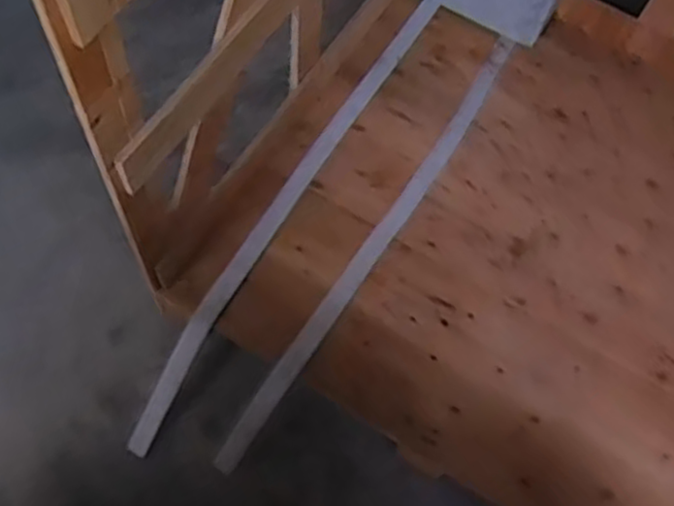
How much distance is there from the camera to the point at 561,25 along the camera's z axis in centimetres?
162.6

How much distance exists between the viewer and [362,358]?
4.108ft

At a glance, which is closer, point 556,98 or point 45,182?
point 45,182

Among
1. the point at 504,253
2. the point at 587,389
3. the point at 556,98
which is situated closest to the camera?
the point at 587,389

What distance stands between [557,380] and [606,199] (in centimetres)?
39.7

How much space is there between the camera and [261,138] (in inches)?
55.90

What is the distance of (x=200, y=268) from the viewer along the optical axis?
1.269 meters

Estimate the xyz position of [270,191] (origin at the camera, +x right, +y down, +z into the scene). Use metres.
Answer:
(-0.124, -0.113, 1.379)

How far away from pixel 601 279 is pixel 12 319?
3.515ft

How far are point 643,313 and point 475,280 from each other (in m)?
0.306

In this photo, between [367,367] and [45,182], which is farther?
[45,182]

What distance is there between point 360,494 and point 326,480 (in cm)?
6.0

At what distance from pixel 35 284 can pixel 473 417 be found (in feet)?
2.659

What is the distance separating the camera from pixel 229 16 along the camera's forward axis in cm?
103.7

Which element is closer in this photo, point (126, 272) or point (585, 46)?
point (126, 272)

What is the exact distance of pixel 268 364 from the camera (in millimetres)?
1259

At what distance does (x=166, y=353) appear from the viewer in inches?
52.38

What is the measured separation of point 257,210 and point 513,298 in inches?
19.22

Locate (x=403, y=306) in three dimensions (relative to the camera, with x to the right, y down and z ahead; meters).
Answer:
(0.117, 0.093, 1.302)

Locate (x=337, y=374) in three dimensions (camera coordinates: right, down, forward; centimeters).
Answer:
(0.0, 20.2, 123.9)

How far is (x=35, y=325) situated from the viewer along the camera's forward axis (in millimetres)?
1318

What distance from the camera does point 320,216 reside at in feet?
4.539

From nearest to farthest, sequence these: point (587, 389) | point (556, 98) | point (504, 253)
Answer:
point (587, 389) → point (504, 253) → point (556, 98)
